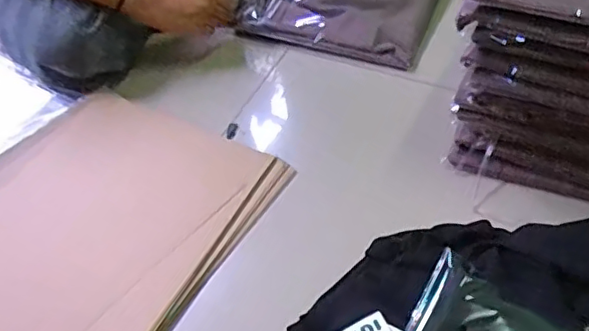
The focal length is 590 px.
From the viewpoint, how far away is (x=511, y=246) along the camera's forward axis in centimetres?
54.9

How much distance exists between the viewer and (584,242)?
54.9 centimetres

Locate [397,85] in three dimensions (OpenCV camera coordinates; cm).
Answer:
(13.5, -10.4, 75.8)

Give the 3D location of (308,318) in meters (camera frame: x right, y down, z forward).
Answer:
(0.015, 0.142, 0.556)

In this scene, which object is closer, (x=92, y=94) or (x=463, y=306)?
(x=463, y=306)

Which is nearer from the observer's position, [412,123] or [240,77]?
[412,123]

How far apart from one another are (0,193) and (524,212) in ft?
1.877

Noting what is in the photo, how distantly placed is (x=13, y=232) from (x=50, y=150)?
0.359ft

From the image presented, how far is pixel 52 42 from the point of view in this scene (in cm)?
77.7

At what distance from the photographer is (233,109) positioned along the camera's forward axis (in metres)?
0.776

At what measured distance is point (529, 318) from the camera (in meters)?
0.486

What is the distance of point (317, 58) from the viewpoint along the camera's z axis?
795 millimetres

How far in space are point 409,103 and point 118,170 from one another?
0.350 m

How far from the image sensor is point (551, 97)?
1.802ft

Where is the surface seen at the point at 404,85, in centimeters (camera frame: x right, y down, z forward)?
(14.4, -10.4, 75.7)

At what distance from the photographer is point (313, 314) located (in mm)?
558

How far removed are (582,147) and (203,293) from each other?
41.9cm

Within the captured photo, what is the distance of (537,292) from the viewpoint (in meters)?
0.496

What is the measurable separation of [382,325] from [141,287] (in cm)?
24.6

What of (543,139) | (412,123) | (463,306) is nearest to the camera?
(463,306)

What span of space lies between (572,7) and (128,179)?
0.506 metres

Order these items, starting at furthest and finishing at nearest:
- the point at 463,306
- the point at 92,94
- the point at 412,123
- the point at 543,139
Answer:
the point at 92,94
the point at 412,123
the point at 543,139
the point at 463,306
